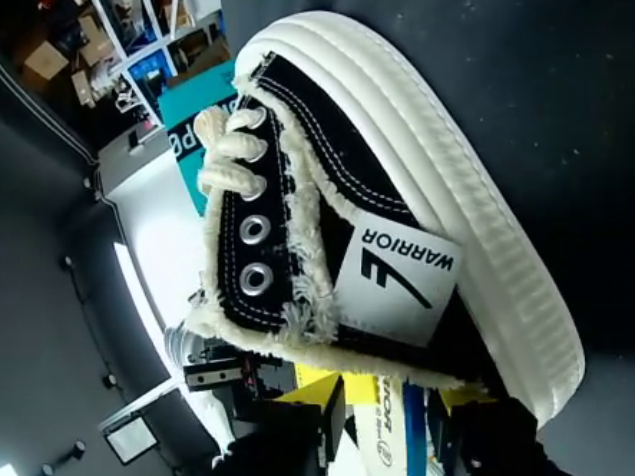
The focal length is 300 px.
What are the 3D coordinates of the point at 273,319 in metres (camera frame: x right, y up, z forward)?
(-0.014, -0.024, 0.090)

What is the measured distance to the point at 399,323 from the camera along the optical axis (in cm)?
8.6

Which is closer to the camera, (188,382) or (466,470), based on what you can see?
(466,470)

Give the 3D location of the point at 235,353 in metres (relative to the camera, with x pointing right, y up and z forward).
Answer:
(-0.058, -0.075, 0.188)

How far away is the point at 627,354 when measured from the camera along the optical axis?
0.052 m

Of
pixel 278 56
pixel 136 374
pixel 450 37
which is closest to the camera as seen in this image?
pixel 450 37

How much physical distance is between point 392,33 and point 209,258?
0.108 metres

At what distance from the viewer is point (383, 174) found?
9.5 cm

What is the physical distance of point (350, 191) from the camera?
0.327 ft

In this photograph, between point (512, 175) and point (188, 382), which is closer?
point (512, 175)

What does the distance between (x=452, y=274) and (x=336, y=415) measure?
0.059 metres

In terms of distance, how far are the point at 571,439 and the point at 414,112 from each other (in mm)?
183

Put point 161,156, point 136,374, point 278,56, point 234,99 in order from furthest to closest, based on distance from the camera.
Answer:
point 161,156 → point 136,374 → point 234,99 → point 278,56

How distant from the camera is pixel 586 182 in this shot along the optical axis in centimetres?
5.4

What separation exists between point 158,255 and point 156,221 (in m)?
0.353

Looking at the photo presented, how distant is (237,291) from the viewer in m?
0.095

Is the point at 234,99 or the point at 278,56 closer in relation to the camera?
the point at 278,56

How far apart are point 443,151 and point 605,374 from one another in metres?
0.105

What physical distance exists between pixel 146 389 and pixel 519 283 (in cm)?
330.3

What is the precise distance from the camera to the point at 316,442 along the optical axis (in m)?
0.066

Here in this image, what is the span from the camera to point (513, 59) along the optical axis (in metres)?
0.057

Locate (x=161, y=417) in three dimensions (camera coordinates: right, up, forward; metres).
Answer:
(-1.689, -1.713, 2.354)

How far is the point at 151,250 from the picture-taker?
2.815m
